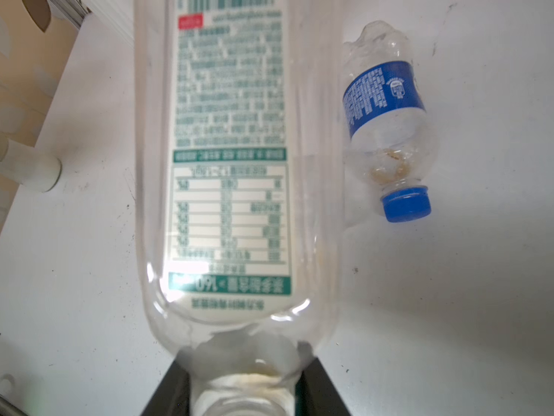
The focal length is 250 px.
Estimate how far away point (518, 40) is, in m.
0.22
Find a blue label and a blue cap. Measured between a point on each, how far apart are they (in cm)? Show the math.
Blue label: at (381, 90), depth ≈ 19.1 cm
Blue cap: at (405, 204), depth ≈ 18.7 cm
Difference in the image plane ≈ 8.2 cm
Depth difference = 19.1 - 18.7 = 0.4 cm
Total distance = √(difference in the image plane² + depth difference²) = √(8.2² + 0.4²) = 8.2 cm
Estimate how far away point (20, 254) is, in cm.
42.9
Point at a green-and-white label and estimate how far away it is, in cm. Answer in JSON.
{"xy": [214, 89], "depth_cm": 7.5}
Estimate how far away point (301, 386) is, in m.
0.08
